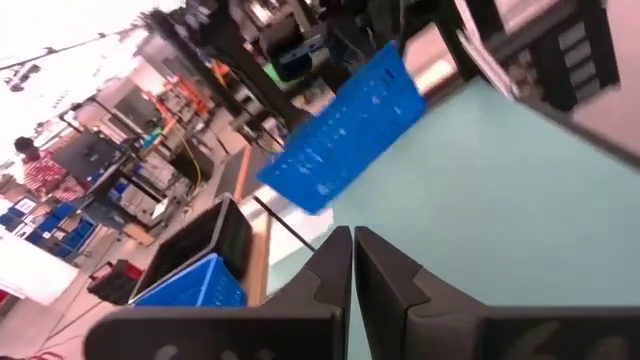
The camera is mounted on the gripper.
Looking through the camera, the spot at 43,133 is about 408.2 cm away.
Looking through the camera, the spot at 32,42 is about 344.3 cm away.
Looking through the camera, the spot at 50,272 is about 451.3 cm away.
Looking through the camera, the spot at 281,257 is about 64.6 cm away.
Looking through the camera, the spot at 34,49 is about 348.1 cm away.
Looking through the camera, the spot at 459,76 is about 65.4 cm away.
